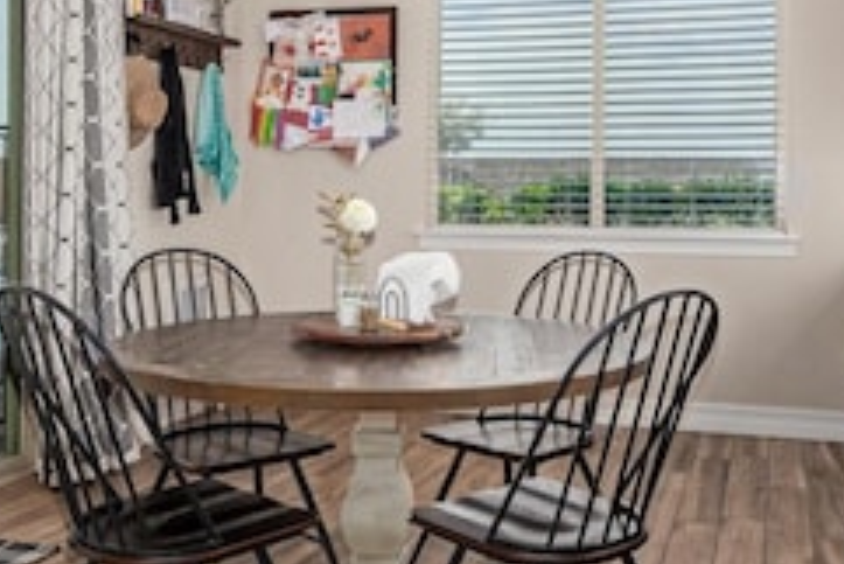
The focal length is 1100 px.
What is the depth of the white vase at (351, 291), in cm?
281.2
